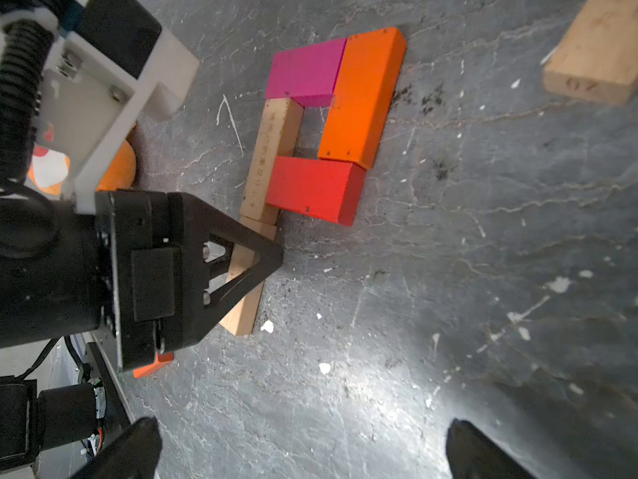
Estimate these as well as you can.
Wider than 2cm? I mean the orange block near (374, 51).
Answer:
Yes
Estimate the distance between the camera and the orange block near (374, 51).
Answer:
15.1cm
